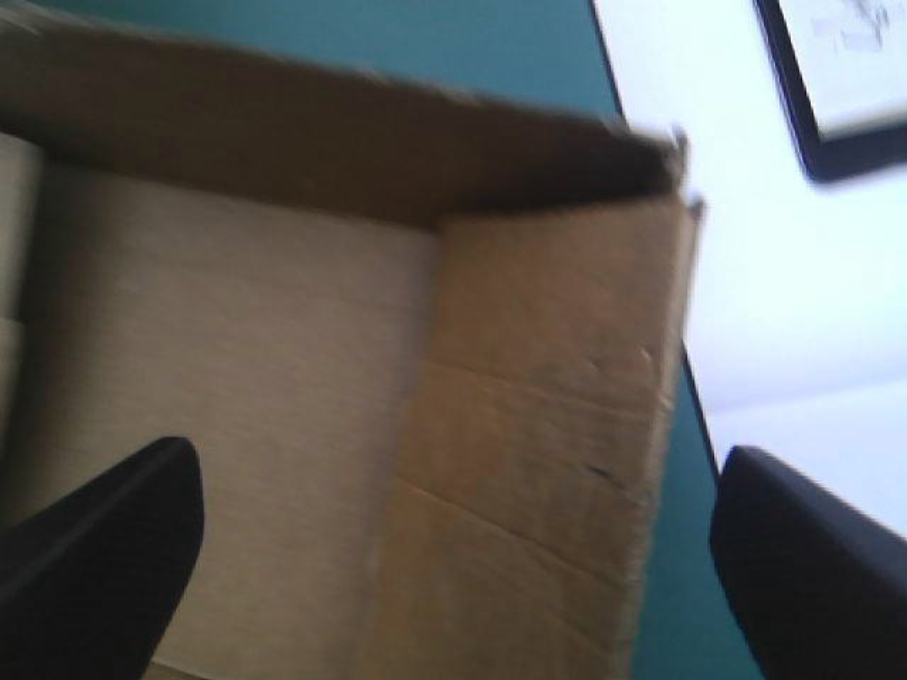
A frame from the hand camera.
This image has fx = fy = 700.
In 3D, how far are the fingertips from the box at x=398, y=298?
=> ~15.5 cm
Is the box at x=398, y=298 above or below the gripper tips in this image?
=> above
